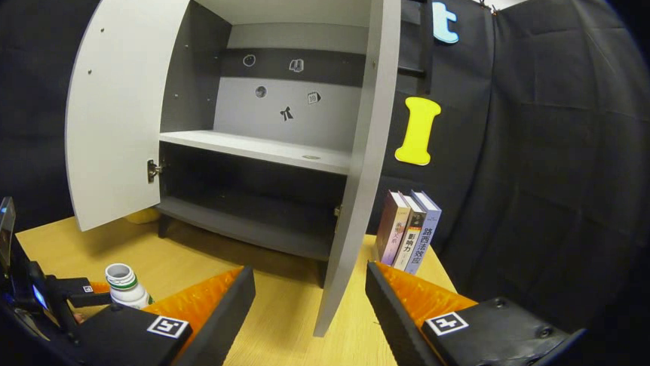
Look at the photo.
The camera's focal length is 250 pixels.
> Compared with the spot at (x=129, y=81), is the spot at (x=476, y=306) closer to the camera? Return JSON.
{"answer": true}
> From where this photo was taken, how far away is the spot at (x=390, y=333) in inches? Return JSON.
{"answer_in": 3.7}
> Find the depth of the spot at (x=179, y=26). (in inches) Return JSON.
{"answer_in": 15.4}
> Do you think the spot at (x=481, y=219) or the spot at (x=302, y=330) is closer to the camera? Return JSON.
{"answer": "spot at (x=302, y=330)"}
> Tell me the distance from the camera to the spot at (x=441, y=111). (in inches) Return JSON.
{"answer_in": 35.9}
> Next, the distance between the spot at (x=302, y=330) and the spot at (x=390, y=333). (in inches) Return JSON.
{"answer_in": 17.0}
